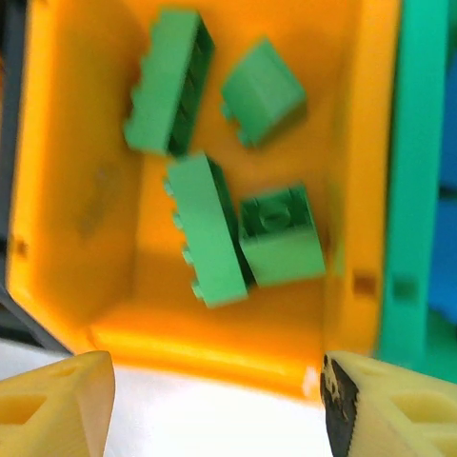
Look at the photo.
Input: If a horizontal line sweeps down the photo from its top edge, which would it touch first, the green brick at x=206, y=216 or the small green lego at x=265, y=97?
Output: the small green lego
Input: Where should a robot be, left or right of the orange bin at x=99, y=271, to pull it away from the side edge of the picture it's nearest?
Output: right
